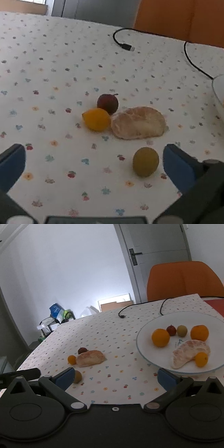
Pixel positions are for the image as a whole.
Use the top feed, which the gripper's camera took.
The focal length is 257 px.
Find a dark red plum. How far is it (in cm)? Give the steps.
Location: (107, 102)
Edge pixels: (98, 97), (118, 108)
Apparent span = √((118 - 98)² + (108 - 97)²) = 23 px
Actual span ≈ 2.6 cm
Distance = focal length · actual span / apparent span = 257 · 2.6 / 23 = 29.1 cm
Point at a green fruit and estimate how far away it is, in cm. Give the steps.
Location: (145, 161)
Edge pixels: (138, 176), (152, 148)
Apparent span = √((152 - 138)² + (176 - 148)²) = 31 px
Actual span ≈ 2.9 cm
Distance = focal length · actual span / apparent span = 257 · 2.9 / 31 = 24.0 cm
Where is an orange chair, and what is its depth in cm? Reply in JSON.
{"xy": [191, 15], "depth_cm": 82.6}
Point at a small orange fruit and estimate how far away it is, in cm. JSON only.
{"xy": [96, 119], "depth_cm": 26.5}
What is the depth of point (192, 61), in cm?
52.2
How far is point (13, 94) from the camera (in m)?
0.286
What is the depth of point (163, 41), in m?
0.583
